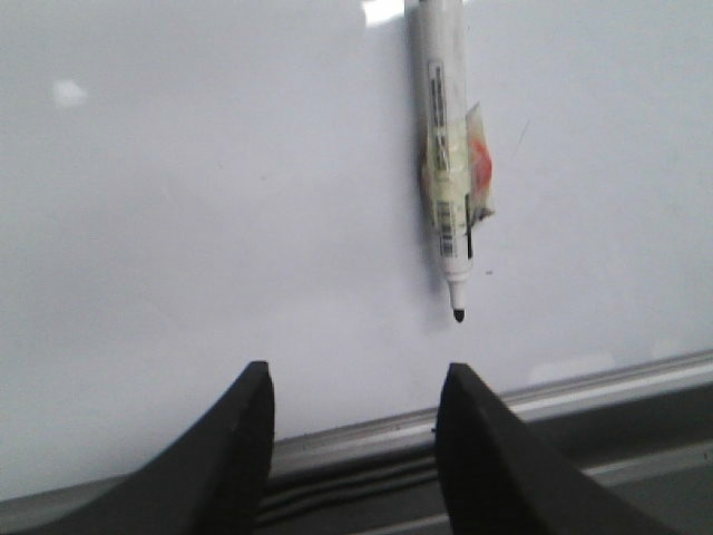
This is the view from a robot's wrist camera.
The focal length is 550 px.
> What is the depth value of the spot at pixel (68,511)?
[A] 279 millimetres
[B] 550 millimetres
[A] 279 millimetres
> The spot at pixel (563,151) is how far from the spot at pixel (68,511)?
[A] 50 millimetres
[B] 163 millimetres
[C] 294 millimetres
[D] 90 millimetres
[C] 294 millimetres
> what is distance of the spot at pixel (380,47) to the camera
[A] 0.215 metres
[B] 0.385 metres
[A] 0.215 metres
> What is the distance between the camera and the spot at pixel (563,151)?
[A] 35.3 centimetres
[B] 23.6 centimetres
[B] 23.6 centimetres
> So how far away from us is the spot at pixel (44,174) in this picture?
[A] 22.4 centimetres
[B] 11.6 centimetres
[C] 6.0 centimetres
[A] 22.4 centimetres
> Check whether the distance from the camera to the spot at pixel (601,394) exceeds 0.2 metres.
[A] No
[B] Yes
[B] Yes
